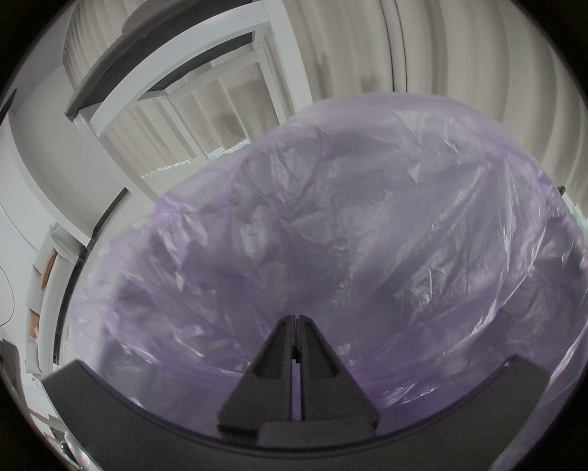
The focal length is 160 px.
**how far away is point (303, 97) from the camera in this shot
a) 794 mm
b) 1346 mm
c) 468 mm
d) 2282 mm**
c) 468 mm

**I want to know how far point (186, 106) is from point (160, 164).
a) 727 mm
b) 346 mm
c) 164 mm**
a) 727 mm

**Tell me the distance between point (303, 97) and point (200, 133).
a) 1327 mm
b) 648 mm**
b) 648 mm

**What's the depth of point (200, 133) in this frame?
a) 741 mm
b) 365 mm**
a) 741 mm

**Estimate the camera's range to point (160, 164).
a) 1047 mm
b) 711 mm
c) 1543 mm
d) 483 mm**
a) 1047 mm

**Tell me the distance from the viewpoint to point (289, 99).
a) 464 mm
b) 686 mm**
a) 464 mm

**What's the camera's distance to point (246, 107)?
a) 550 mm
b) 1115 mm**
a) 550 mm

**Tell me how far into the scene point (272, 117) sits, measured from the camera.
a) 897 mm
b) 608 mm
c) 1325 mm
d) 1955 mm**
b) 608 mm

